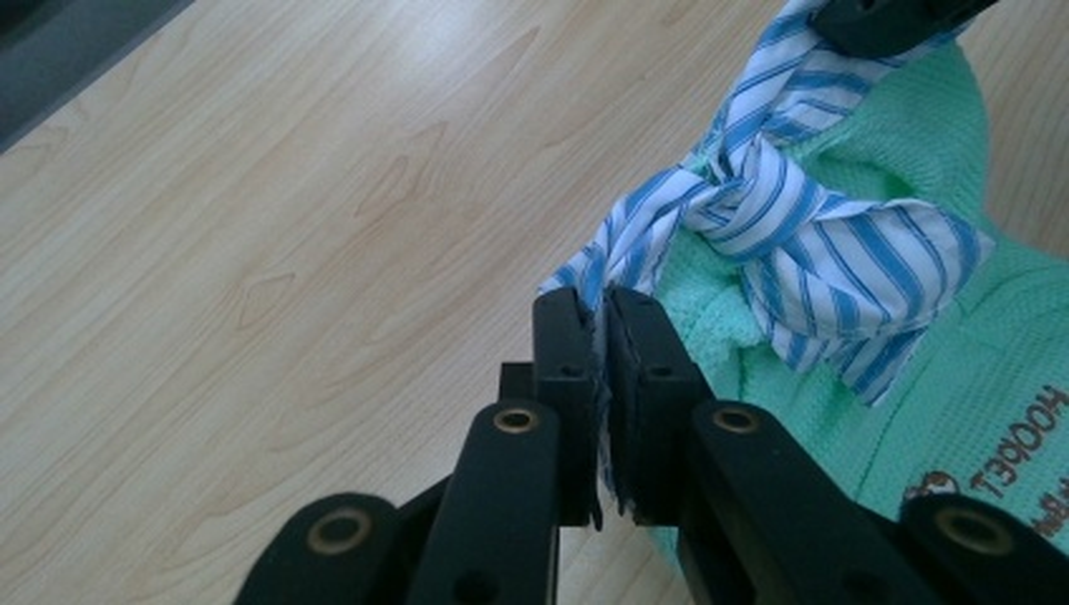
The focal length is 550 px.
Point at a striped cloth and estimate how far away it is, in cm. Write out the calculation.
Location: (855, 265)
Endpoints: (709, 128), (930, 319)
Size in pixels = √((930 − 709)² + (319 − 128)²) = 292 px
Physical size ≈ 5.8 cm
Distance = focal length × physical size ÷ size in pixels = 550 × 5.8 ÷ 292 = 10.9 cm
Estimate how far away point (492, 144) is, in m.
0.251
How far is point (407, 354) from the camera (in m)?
0.217
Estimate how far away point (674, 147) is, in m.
0.240
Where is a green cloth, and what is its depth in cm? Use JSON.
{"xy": [964, 434], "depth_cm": 17.9}
